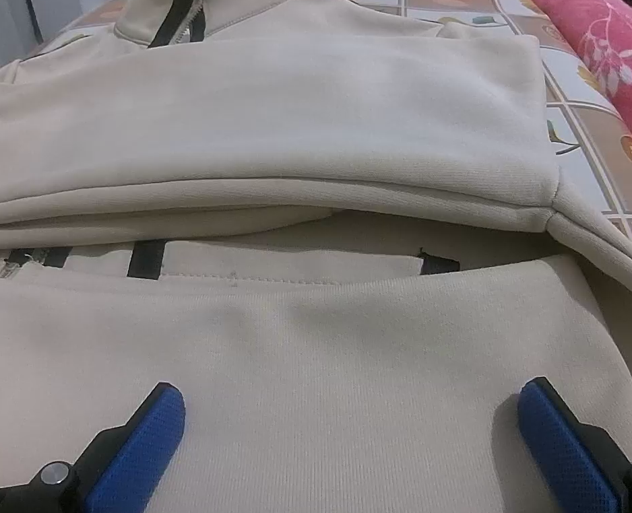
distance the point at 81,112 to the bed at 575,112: 30 centimeters
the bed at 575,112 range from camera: 20 centimeters
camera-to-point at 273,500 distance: 10 centimeters
